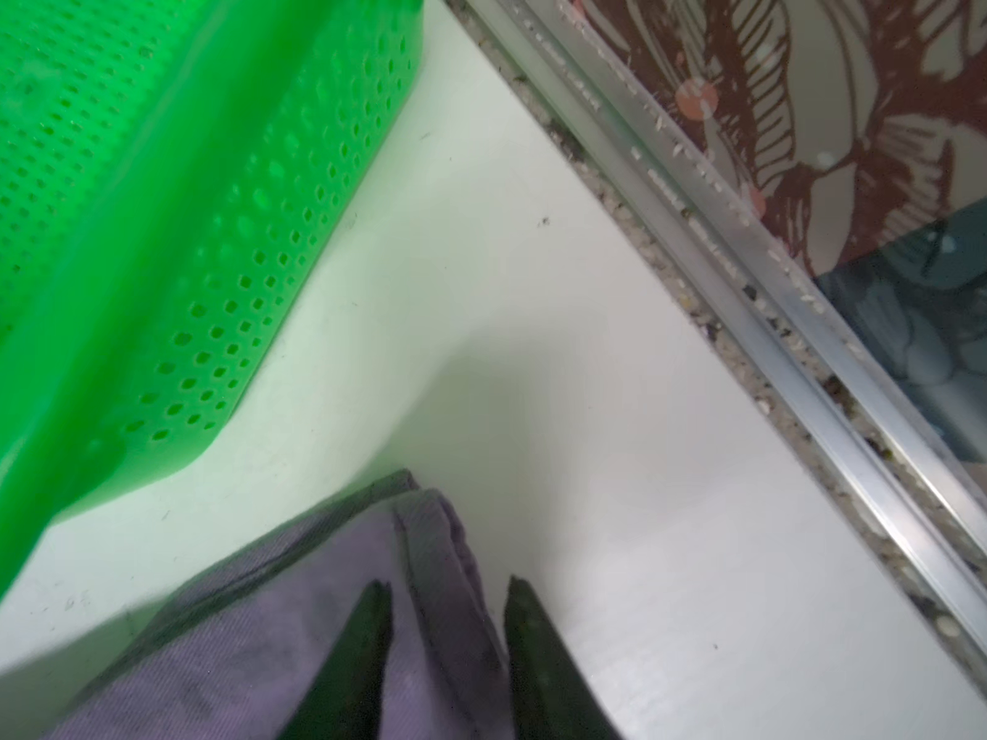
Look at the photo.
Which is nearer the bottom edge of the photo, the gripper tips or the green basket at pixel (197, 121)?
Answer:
the gripper tips
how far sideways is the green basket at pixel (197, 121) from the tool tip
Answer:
left by 3.5 cm
